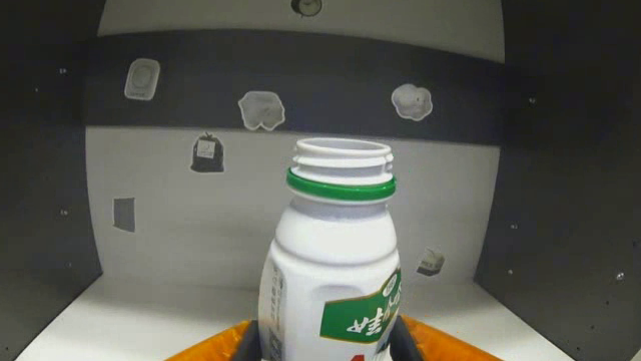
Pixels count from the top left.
**Straight-line distance, the surface at (454, 296) to the white bottle located at (330, 295) (millimetres)? Use a full sentence.**
A string stretched from the surface at (454, 296) to the white bottle located at (330, 295) would measure 347 mm.

**I want to know how far the white bottle located at (330, 295) is from the camera. (Unit: millimetres) Use a full sentence.**
The z-distance from the camera to the white bottle located at (330, 295) is 93 mm.

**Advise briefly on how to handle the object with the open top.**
Grip its sides gently, keep it upright

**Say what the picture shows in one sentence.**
An open white plastic bottle with a green ring around its neck stands close to the camera between orange gripper parts, in front of a grey wall with several cut-out pictures on it.

**Between the surface at (347, 255) and the surface at (509, 213), what's the distance (millimetres)? Use a full sentence.**
The actual distance between the surface at (347, 255) and the surface at (509, 213) is close to 327 mm.

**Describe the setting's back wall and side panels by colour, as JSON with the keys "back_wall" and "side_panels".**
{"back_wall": "light grey with a dark horizontal band", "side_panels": "dark grey or black"}

